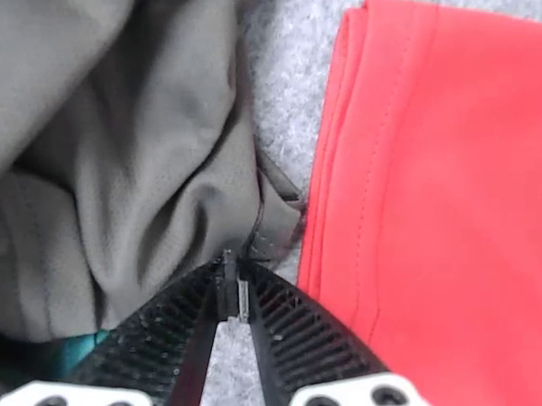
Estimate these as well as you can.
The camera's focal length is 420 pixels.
At what distance from the camera does point (362, 295) appear? Give it in mm. Digits only.
Answer:
127
Which is closer to the camera if you compare point (127, 33) and point (403, 316)?
Answer:
point (127, 33)
depth of the dark shirt located at (105, 117)
Give it in mm. Digits only.
Answer:
108
Point (252, 32) is how far from the camera? Give it in mm. Digits only.
Answer:
113
Please report how much more distance separates the camera from point (359, 237) than from point (88, 56). Give it in mm. Digits only.
Answer:
33
Say the depth of point (61, 170). Give it in mm. Digits only.
Answer:
107
what's the real distance point (127, 33) to the dark shirt located at (105, 117)
Give it in mm. Digits only.
Answer:
22
